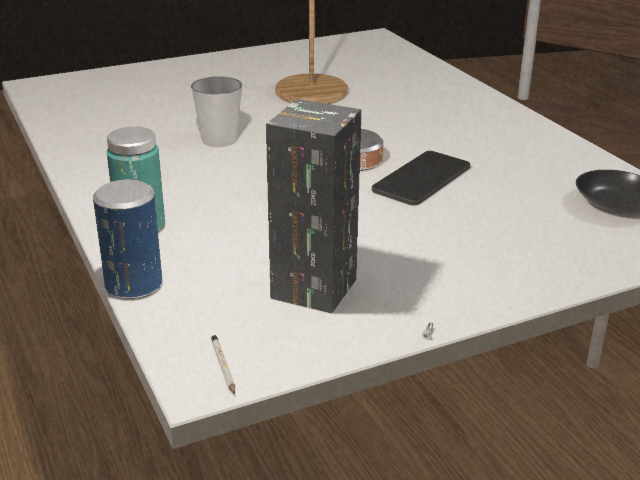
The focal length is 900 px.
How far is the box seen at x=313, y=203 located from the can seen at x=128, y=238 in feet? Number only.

0.7

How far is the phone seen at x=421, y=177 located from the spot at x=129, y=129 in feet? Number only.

1.4

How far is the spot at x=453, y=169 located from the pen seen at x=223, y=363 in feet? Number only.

1.8

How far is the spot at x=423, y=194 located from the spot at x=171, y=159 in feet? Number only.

1.3

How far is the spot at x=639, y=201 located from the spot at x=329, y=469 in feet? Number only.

2.9

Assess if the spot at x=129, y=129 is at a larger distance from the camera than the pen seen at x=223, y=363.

Yep

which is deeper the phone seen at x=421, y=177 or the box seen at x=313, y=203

phone

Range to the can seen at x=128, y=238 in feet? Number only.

3.2

